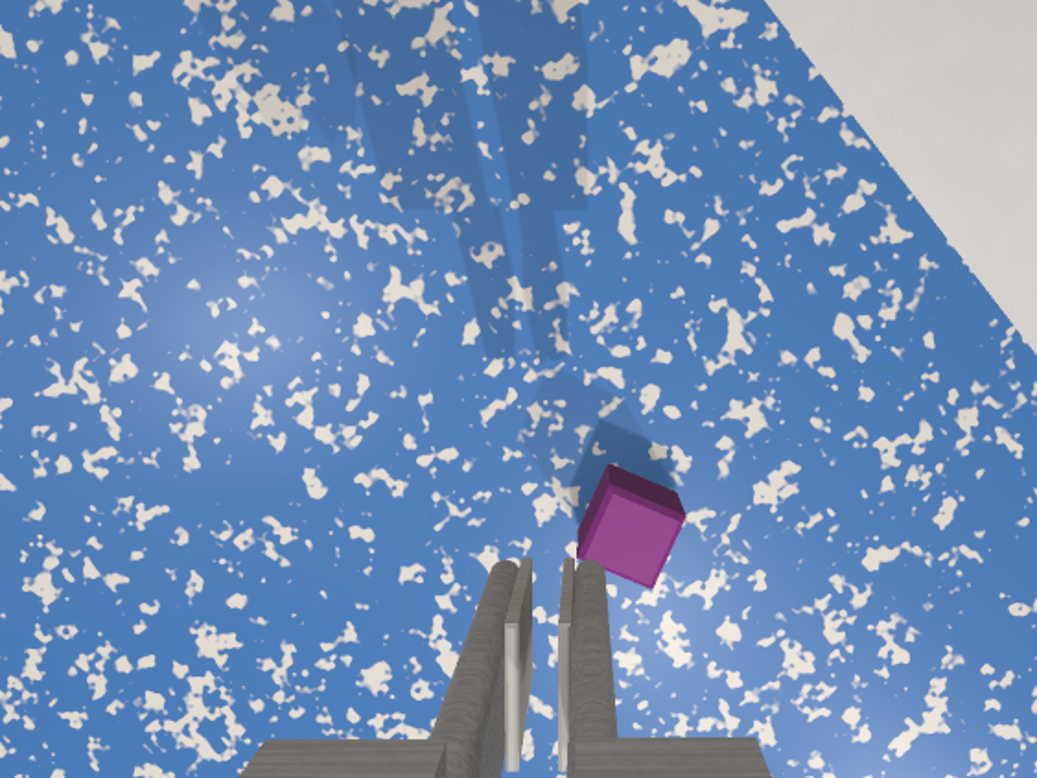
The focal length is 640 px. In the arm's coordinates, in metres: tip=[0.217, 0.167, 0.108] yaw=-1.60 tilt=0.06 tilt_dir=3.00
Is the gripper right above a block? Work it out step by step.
Block: at (630, 526)
Spot straight below the gripper: (563, 485)
Offset right in the picture ~ 0.017 m
Offset up in the picture ~ -0.004 m
Picture right, in the arm's axes = (cos(yaw), sin(yaw)) = (cos(-1.60), sin(-1.60)) = (-0.029, -1.000)
Picture up, in the arm's axes = (-sin(yaw), cos(yaw)) = (1.000, -0.029)
Move = offset right * picture right + offset up * picture up = 0.017 * (-0.029, -1.000) + (-0.004) * (1.000, -0.029) = (-0.004, -0.017) m
Target = tip + move = (0.217, 0.167) + (-0.004, -0.017) = (0.213, 0.150) m
Length of the move = sqrt((-0.004)**2 + (-0.017)**2) = 0.017 m
Lined up (within 0.02 m)? 0.017 < 0.02, so yes
